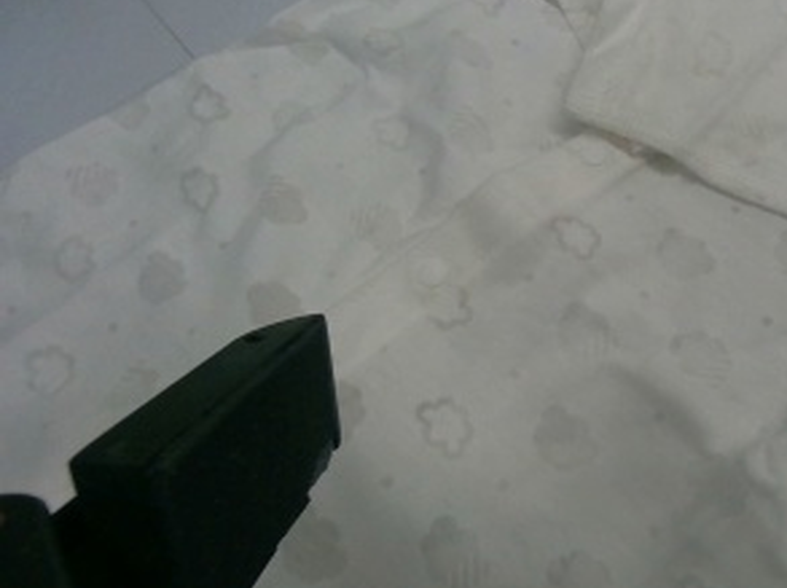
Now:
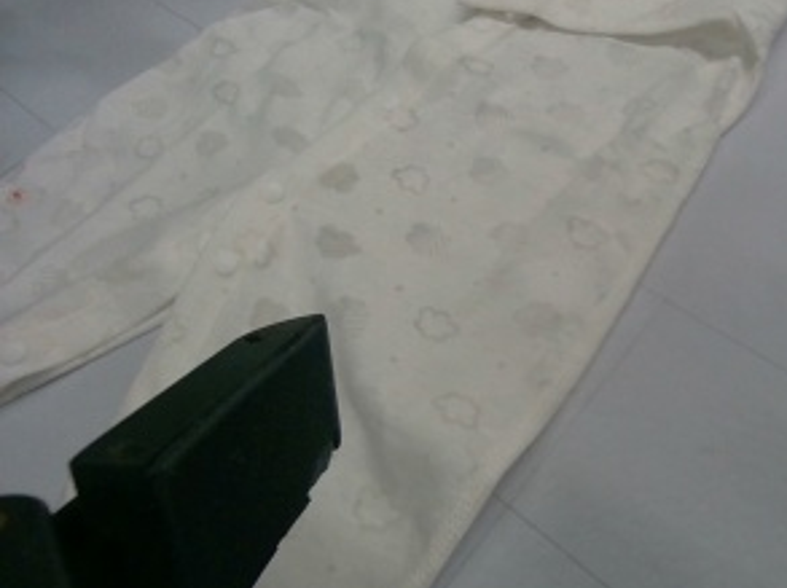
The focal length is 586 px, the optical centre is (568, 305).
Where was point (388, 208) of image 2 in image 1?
[401, 479]
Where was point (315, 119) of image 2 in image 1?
[318, 271]
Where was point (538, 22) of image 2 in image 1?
[679, 167]
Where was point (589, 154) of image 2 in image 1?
[728, 450]
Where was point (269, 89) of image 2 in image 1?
[261, 201]
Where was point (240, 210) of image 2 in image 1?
hidden
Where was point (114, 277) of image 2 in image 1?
out of view
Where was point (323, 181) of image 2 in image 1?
hidden
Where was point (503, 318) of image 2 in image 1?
out of view
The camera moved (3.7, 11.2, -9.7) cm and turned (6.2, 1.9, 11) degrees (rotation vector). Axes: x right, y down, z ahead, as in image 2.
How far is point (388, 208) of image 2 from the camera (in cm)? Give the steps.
Match in image 1: (401, 479)
Lens distortion: small
Without the rotation = (401, 479) rotated by (-6.2, -1.9, -11) degrees = (417, 585)
Parallax in y = 585 - 208 = 377 px
Pixels from centre = 585 - 305 = 280 px
Depth = (focal length · move down - pixels from centre · move ahead) / parallax = (586 · 11.2 - 280 · (-9.7)) / 377 = (6563.2 - (-2716)) / 377 = 9279.2 / 377 = 24.6 cm
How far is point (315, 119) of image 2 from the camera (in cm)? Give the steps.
Match in image 1: (318, 271)
Lens distortion: small
Without the rotation = (318, 271) rotated by (-6.2, -1.9, -11) degrees = (298, 385)
Parallax in y = 385 - 119 = 266 px
Pixels from centre = 385 - 305 = 80 px
Depth = (focal length · move down - pixels from centre · move ahead) / parallax = (586 · 11.2 - 80 · (-9.7)) / 266 = (6563.2 - (-776)) / 266 = 7339.2 / 266 = 27.6 cm
